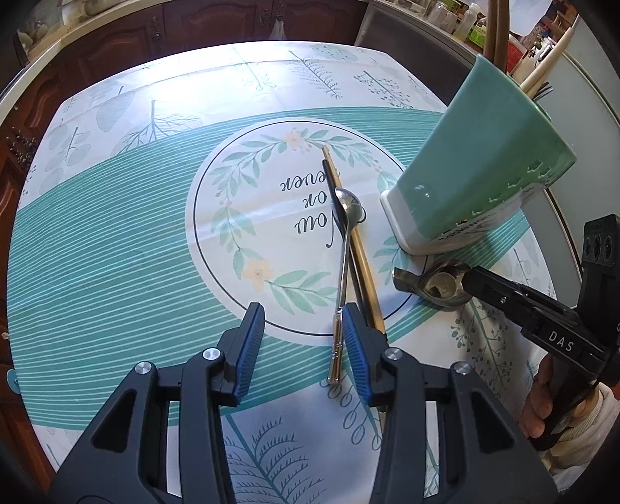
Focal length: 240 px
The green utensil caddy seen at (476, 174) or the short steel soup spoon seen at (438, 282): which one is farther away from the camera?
short steel soup spoon

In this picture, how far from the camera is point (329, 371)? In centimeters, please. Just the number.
13.0

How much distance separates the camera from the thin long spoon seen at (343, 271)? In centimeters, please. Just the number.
15.9

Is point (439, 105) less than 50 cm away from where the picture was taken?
Yep.

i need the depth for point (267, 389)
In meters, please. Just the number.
0.122

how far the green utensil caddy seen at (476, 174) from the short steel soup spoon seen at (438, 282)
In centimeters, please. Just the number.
9.8

